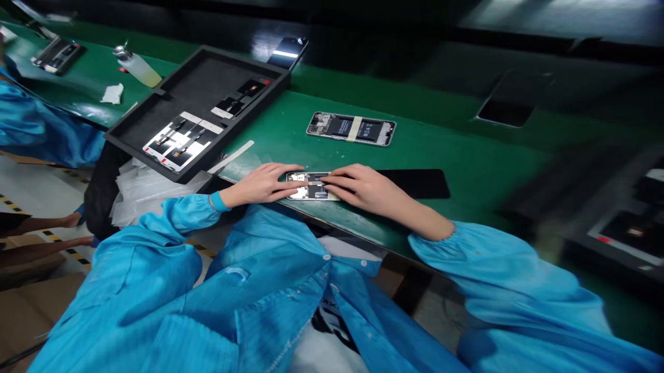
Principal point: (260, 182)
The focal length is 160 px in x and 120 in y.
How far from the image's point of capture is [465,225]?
230 mm

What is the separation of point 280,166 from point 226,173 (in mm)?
138

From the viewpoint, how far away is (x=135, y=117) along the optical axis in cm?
43.7

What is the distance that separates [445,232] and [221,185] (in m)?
0.401

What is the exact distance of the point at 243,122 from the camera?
0.404m

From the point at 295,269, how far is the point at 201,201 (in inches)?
9.81

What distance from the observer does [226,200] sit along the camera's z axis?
0.311m

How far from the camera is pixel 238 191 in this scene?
315 millimetres

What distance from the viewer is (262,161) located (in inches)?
14.54

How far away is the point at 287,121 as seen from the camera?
15.19 inches

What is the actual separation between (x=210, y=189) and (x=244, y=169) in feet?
0.377

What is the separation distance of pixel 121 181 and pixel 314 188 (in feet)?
2.173

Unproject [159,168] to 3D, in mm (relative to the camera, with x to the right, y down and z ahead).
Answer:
(-233, -43, 372)

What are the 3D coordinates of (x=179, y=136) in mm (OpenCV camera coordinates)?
(-198, -147, 390)

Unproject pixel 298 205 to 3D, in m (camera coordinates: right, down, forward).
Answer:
(0.077, 0.065, 0.333)

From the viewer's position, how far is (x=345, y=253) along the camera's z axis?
0.466 meters

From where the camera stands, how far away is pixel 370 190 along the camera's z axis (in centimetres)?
24.1
